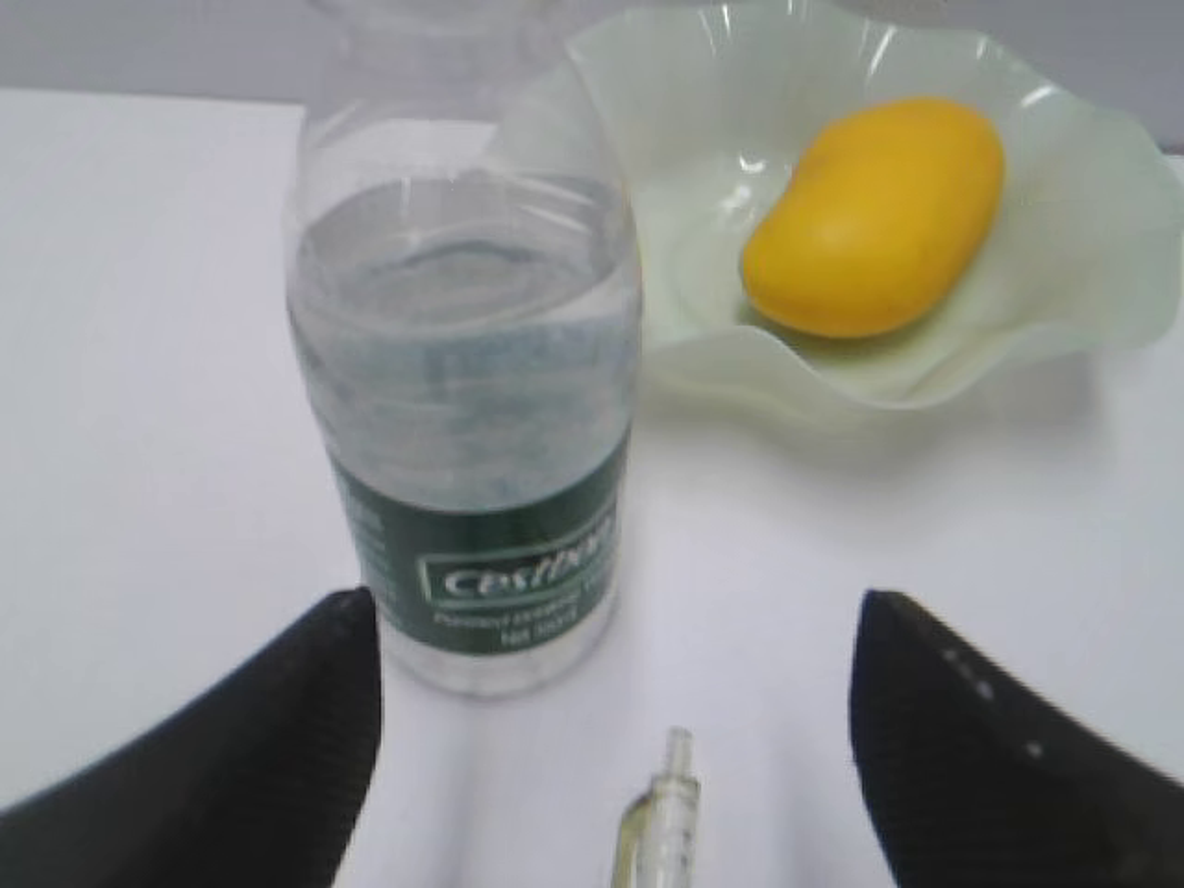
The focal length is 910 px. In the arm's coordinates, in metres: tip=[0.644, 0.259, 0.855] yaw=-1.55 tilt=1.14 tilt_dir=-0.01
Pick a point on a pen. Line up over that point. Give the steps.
Pen: at (652, 835)
Spot straight below the gripper: (570, 873)
Error right in the image: about 0.016 m
Error up in the image: about 0.006 m
Image right, in the arm's axes = (cos(yaw), sin(yaw)) = (cos(-1.55), sin(-1.55)) = (0.021, -1.000)
Image up, in the arm's axes = (-sin(yaw), cos(yaw)) = (1.000, 0.021)
Move = error right * image right + error up * image up = 0.016 * (0.021, -1.000) + 0.006 * (1.000, 0.021) = (0.006, -0.016) m
Goal = tip + move = (0.644, 0.259) + (0.006, -0.016) = (0.650, 0.243) m
Distance to move = sqrt(0.006^2 + (-0.016)^2) = 0.017 m
Lined up to begin with (within 0.02 m)? 0.017 < 0.02, so yes
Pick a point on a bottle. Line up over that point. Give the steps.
Bottle: at (461, 407)
Spot straight below the gripper: (570, 873)
Error right in the image: about -0.023 m
Error up in the image: about 0.034 m
Image right, in the arm's axes = (cos(yaw), sin(yaw)) = (cos(-1.55), sin(-1.55)) = (0.021, -1.000)
Image up, in the arm's axes = (-sin(yaw), cos(yaw)) = (1.000, 0.021)
Move = error right * image right + error up * image up = -0.023 * (0.021, -1.000) + 0.034 * (1.000, 0.021) = (0.034, 0.024) m
Goal = tip + move = (0.644, 0.259) + (0.034, 0.024) = (0.678, 0.283) m
Distance to move = sqrt(0.034^2 + 0.024^2) = 0.042 m
Lined up to begin with (within 0.02 m)? 0.042 >= 0.02, so no
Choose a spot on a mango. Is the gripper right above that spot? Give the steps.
Mango: at (872, 219)
Spot straight below the gripper: (570, 873)
Error right in the image: about 0.080 m
Error up in the image: about 0.163 m
Image right, in the arm's axes = (cos(yaw), sin(yaw)) = (cos(-1.55), sin(-1.55)) = (0.021, -1.000)
Image up, in the arm's axes = (-sin(yaw), cos(yaw)) = (1.000, 0.021)
Move = error right * image right + error up * image up = 0.080 * (0.021, -1.000) + 0.163 * (1.000, 0.021) = (0.165, -0.077) m
Goal = tip + move = (0.644, 0.259) + (0.165, -0.077) = (0.809, 0.182) m
Distance to move = sqrt(0.165^2 + (-0.077)^2) = 0.182 m
Lined up (within 0.02 m)? 0.182 >= 0.02, so no
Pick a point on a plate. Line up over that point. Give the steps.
Plate: at (1094, 258)
Spot straight below the gripper: (570, 873)
Error right in the image: about 0.151 m
Error up in the image: about 0.165 m
Image right, in the arm's axes = (cos(yaw), sin(yaw)) = (cos(-1.55), sin(-1.55)) = (0.021, -1.000)
Image up, in the arm's axes = (-sin(yaw), cos(yaw)) = (1.000, 0.021)
Move = error right * image right + error up * image up = 0.151 * (0.021, -1.000) + 0.165 * (1.000, 0.021) = (0.168, -0.148) m
Goal = tip + move = (0.644, 0.259) + (0.168, -0.148) = (0.812, 0.111) m
Distance to move = sqrt(0.168^2 + (-0.148)^2) = 0.224 m
Lined up to begin with (within 0.02 m)? 0.224 >= 0.02, so no
